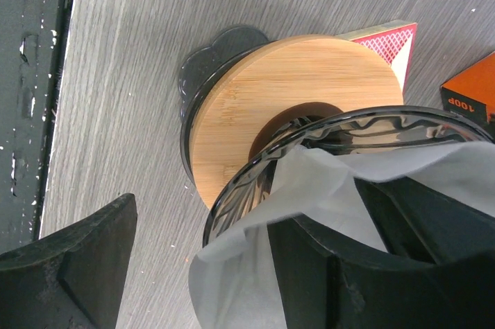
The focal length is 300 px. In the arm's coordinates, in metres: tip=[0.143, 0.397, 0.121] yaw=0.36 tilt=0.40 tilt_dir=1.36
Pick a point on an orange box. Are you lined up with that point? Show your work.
Orange box: at (473, 93)
Spot straight below the gripper: (195, 187)
Offset right in the image ~ 0.248 m
Offset up in the image ~ 0.017 m
Image right, in the arm's axes = (cos(yaw), sin(yaw)) = (cos(0.36), sin(0.36)) = (0.936, 0.352)
Image up, in the arm's axes = (-sin(yaw), cos(yaw)) = (-0.352, 0.936)
Move = offset right * image right + offset up * image up = 0.248 * (0.936, 0.352) + 0.017 * (-0.352, 0.936) = (0.226, 0.103) m
New position = tip + move = (0.143, 0.397) + (0.226, 0.103) = (0.369, 0.500) m
Distance to move = sqrt(0.226**2 + 0.103**2) = 0.248 m
Lined up (within 0.02 m)? 0.248 >= 0.02, so no
